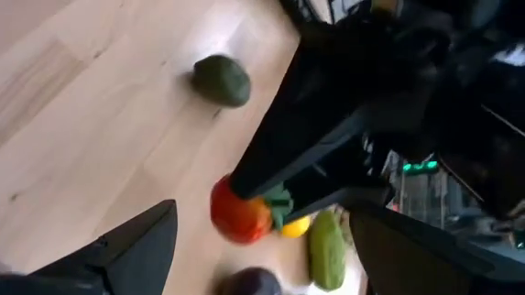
Q: whats the distance to the tomato at (239, 213) from the gripper fingers
(Unit: centimeters) Round it.
A: That's about 1 cm.
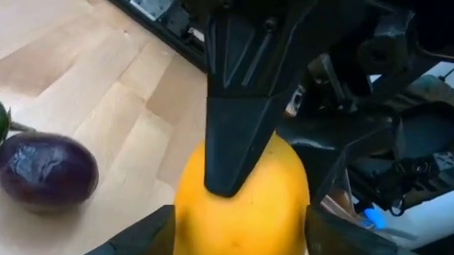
Q: whats the distance to the dark purple fruit from the gripper fingers
(Unit: centimeters) Round it.
A: That's about 14 cm.
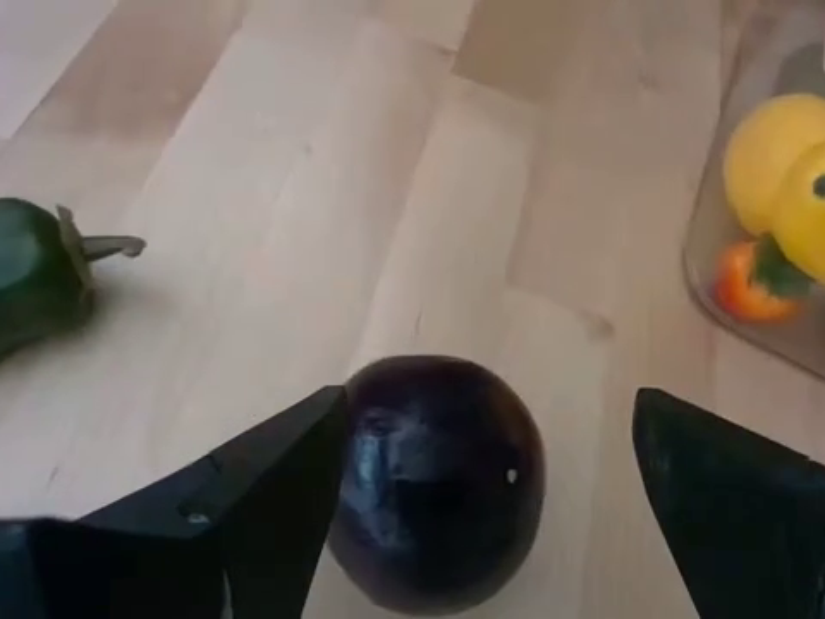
Q: whats the distance to the round dark purple eggplant-like fruit at (439, 473) from the gripper fingers
(Unit: centimeters) Round it.
A: That's about 3 cm.
